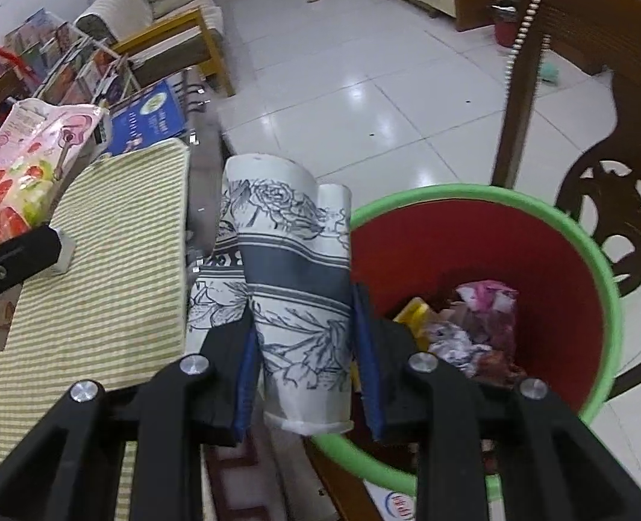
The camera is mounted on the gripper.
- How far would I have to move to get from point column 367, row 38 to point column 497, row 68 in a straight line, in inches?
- roughly 35.7 inches
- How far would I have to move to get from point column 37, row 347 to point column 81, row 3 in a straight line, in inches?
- roughly 105.7 inches
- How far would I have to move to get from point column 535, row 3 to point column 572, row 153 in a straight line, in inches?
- roughly 49.4 inches
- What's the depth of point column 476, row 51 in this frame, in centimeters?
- roughly 175.1 centimeters
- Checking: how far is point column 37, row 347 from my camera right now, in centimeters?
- roughly 34.6 centimeters
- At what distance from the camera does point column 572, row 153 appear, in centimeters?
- roughly 122.1 centimeters
